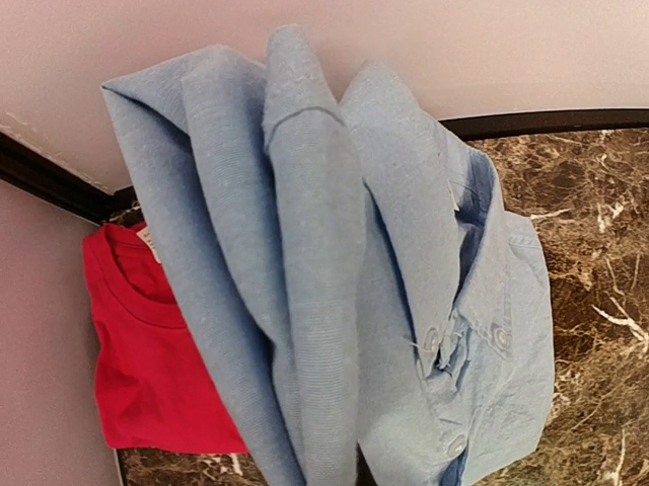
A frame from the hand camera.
The estimated depth of the spot at pixel x=247, y=275 from the camera is 2.9 inches.
The estimated depth of the spot at pixel x=605, y=253 from the camera is 9.3 inches.
The estimated depth of the spot at pixel x=477, y=99 from the camera is 10.8 inches.
The estimated depth of the spot at pixel x=586, y=333 from the camera is 8.9 inches.
The estimated depth of the spot at pixel x=157, y=89 from the camera is 3.3 inches.
The estimated depth of the spot at pixel x=305, y=291 from the camera is 2.6 inches.
